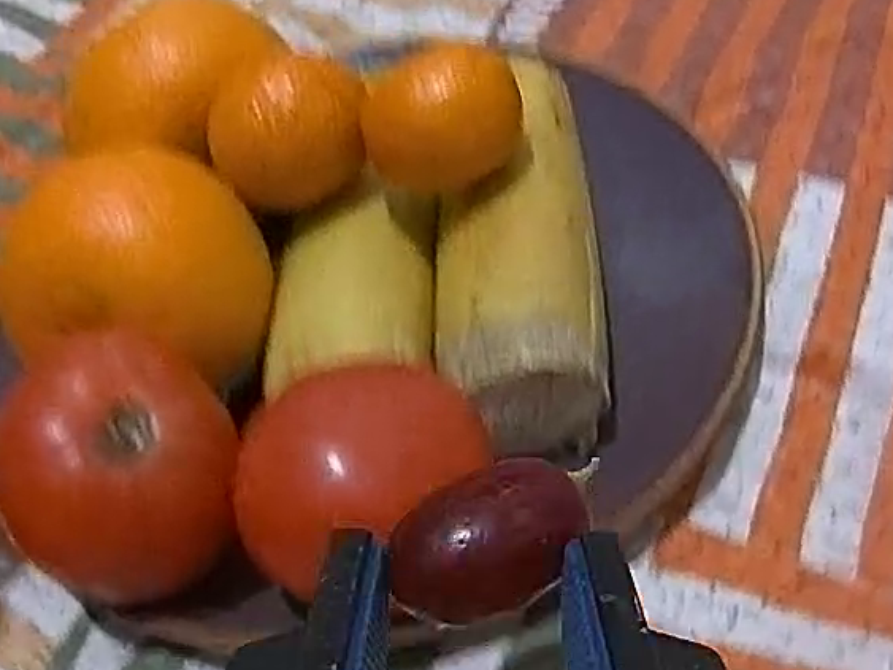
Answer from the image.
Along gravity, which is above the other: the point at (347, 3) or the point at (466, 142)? The point at (466, 142).
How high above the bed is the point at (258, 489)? ~40 mm.
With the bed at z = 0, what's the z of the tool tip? ~55 mm.
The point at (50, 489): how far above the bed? ~47 mm.
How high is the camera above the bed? ~177 mm.
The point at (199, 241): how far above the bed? ~43 mm.
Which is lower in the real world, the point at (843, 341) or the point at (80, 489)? The point at (843, 341).
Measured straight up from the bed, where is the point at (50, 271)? ~47 mm.
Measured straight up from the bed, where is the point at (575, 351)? ~30 mm.
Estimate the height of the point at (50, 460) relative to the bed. ~49 mm.
